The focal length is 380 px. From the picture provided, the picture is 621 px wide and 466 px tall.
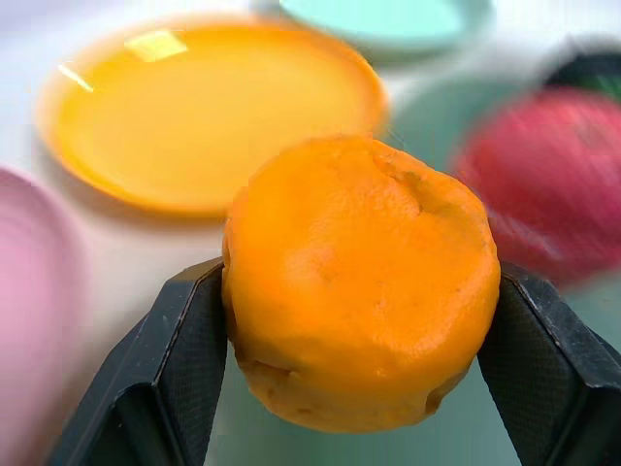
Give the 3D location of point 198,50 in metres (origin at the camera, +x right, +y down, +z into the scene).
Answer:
(-0.086, -0.141, 0.290)

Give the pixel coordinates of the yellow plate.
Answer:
(194, 108)

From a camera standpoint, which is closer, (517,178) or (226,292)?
(226,292)

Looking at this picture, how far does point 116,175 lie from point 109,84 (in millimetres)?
91

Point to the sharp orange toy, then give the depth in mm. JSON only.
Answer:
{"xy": [359, 282], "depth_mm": 73}

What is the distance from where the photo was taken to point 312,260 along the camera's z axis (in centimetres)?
7.4

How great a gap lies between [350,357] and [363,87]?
0.744 feet

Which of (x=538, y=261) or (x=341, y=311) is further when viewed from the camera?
(x=538, y=261)

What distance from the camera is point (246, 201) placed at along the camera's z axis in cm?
8.2

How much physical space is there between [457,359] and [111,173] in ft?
0.644

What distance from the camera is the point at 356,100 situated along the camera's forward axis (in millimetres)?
252

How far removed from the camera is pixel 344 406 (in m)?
0.071

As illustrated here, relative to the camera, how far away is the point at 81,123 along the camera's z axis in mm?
225

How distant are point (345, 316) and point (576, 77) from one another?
20.8 cm

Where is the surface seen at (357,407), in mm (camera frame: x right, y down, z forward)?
(9, 32, 71)

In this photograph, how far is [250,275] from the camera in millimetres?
72

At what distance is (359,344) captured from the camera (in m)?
0.066

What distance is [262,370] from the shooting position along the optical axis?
0.077 m

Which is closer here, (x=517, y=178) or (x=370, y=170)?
(x=370, y=170)
